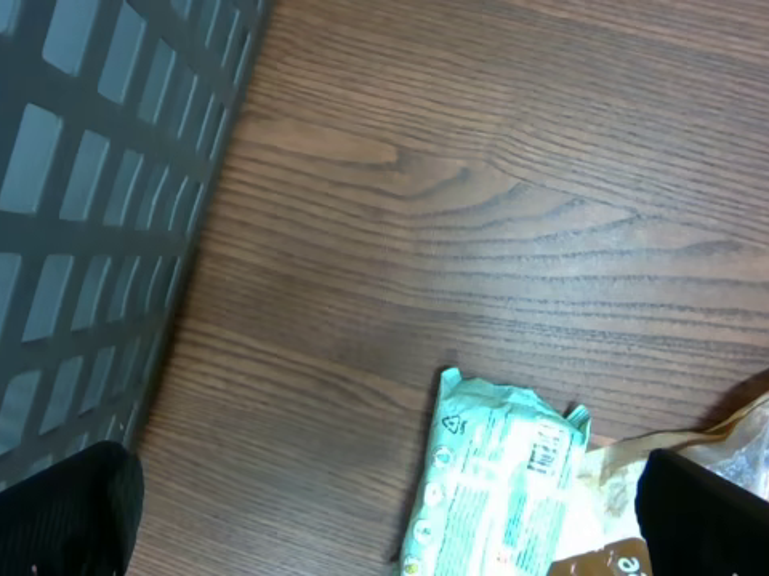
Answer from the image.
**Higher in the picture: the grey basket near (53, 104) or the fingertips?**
the grey basket near (53, 104)

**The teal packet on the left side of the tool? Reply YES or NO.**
NO

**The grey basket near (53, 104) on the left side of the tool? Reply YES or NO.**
YES

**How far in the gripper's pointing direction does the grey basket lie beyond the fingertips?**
6.6 cm

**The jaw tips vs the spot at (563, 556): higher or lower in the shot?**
higher

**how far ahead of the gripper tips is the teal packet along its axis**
12.6 cm

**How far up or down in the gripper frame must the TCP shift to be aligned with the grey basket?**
up: 5.7 cm

